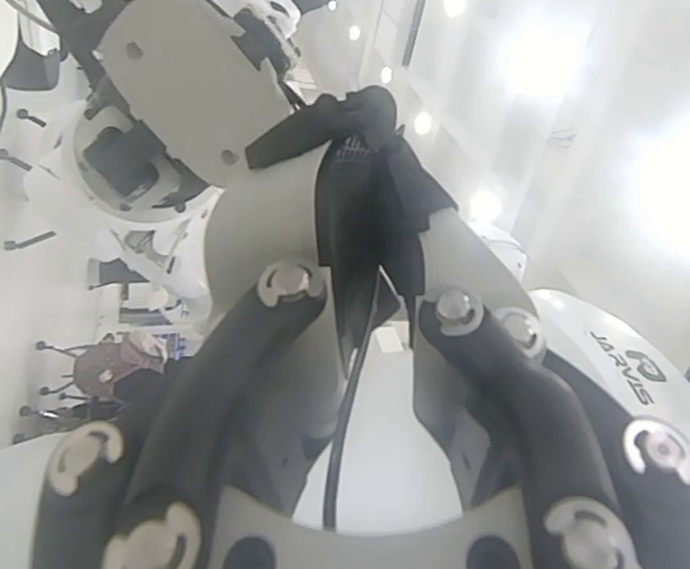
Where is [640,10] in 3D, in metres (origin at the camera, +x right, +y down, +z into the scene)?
(2.039, -1.881, 3.428)

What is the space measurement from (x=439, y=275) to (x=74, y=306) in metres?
4.460

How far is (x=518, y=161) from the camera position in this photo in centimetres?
475.2

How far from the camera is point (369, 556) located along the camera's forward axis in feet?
0.233

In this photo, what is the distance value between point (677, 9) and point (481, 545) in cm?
415.9

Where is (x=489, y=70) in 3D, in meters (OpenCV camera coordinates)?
(1.373, -2.039, 4.927)

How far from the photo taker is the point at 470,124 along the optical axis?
17.419ft

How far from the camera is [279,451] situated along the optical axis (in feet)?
0.310

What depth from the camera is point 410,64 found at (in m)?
6.125

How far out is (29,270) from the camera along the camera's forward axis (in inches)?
141.79

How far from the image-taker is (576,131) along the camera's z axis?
4.150m

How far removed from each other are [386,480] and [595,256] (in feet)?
13.628

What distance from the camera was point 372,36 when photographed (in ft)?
20.848

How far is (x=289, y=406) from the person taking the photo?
9.5 cm

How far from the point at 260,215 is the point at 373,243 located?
0.082 ft

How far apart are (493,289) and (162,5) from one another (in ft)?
0.422

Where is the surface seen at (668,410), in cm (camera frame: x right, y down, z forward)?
(25.1, 9.0, 44.9)

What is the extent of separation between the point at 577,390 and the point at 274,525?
0.044 meters
